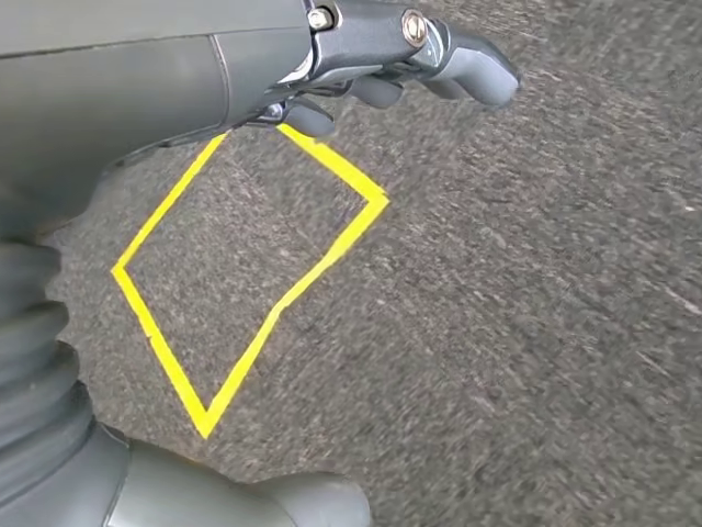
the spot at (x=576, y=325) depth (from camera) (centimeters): 56.1
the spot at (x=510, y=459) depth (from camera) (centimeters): 55.1
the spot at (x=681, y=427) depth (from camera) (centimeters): 47.4
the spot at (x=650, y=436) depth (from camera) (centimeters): 48.6
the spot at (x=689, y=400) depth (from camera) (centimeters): 47.8
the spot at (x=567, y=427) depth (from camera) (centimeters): 53.0
